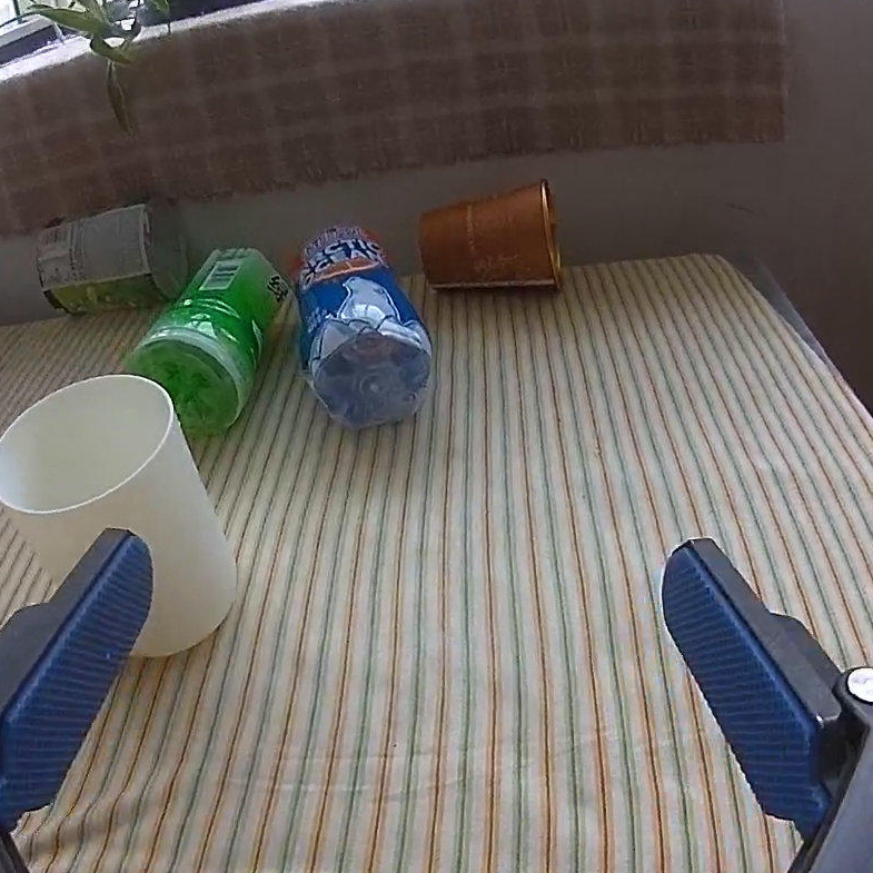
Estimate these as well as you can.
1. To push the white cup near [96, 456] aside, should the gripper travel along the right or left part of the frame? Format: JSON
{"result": "left"}
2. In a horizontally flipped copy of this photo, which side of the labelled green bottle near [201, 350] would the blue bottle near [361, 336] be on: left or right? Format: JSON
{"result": "left"}
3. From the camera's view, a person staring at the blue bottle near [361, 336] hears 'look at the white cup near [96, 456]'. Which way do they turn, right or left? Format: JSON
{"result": "left"}
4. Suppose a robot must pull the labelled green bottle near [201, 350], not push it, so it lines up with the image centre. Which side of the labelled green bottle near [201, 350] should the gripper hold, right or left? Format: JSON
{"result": "right"}
